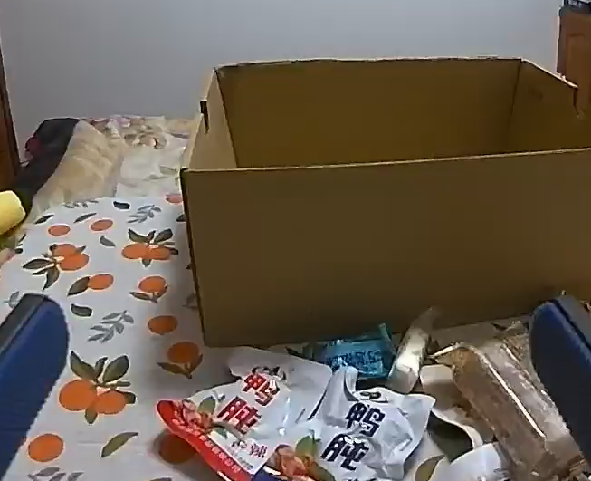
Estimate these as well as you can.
Which object has the greater depth, the point at (x=303, y=28) or the point at (x=121, y=171)?
A: the point at (x=303, y=28) B: the point at (x=121, y=171)
A: the point at (x=303, y=28)

Which sits closer to the camera, the point at (x=475, y=293) or the point at (x=307, y=437), in this frame?
A: the point at (x=307, y=437) B: the point at (x=475, y=293)
A: the point at (x=307, y=437)

Looking at this photo, what's the depth of the point at (x=282, y=302)?
A: 33.0 centimetres B: 107.7 centimetres C: 59.6 centimetres
A: 33.0 centimetres

Estimate the real-world distance between the point at (x=475, y=293) and the point at (x=282, y=302).
A: 5.9 centimetres B: 2.8 centimetres C: 24.9 centimetres D: 12.1 centimetres
D: 12.1 centimetres

Checking: how far is the point at (x=456, y=256) from the point at (x=307, y=437)?
A: 36.4 centimetres B: 22.3 centimetres C: 13.7 centimetres D: 8.4 centimetres
C: 13.7 centimetres

what depth is the point at (x=356, y=72) at
A: 99.1 centimetres B: 69.7 centimetres C: 49.0 centimetres
C: 49.0 centimetres

Depth of the point at (x=456, y=256) from the viewer?
A: 32.2 centimetres B: 18.4 centimetres
A: 32.2 centimetres

